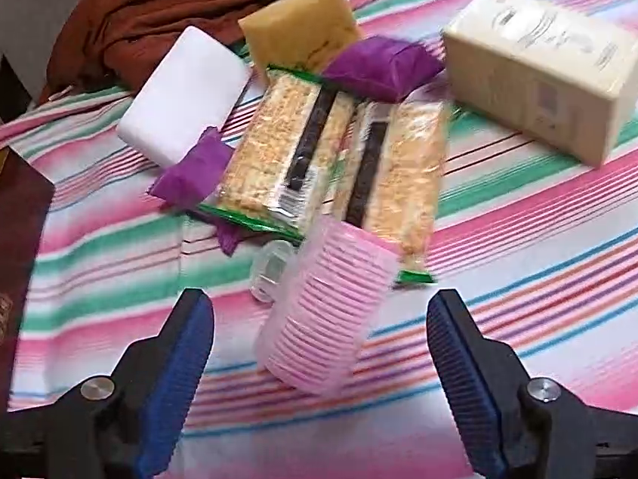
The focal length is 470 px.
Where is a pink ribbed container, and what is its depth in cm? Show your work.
Pixel: (326, 304)
Endpoints: (278, 284), (370, 329)
Size in pixels = √((370 - 278)² + (329 - 284)²) = 102 px
Real size ≈ 3.8 cm
Depth = focal length · real size / size in pixels = 470 · 3.8 / 102 = 17.5 cm
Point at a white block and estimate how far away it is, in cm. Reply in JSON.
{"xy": [183, 96], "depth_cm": 27.7}
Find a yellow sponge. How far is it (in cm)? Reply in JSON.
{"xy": [303, 20], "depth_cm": 27.0}
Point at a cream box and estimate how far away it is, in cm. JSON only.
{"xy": [545, 73], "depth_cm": 18.3}
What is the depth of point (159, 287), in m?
0.238
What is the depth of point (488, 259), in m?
0.191
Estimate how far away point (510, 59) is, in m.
0.196
